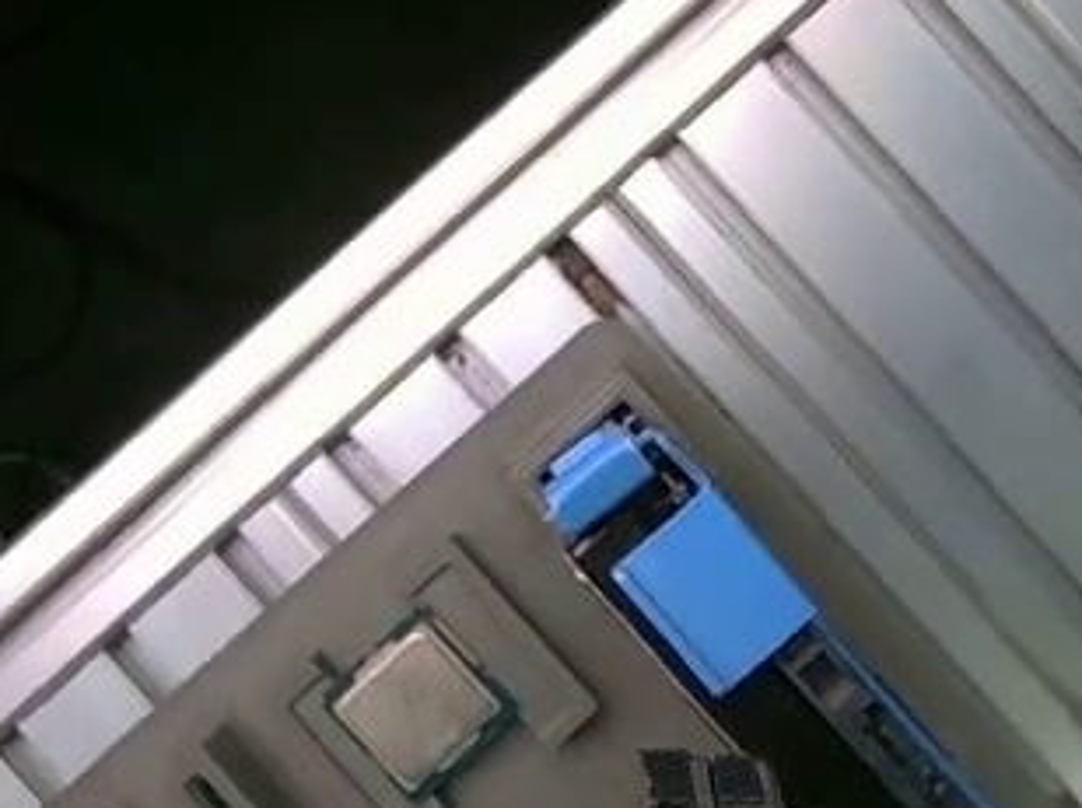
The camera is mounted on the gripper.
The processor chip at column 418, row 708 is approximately 1.4 inches in width.
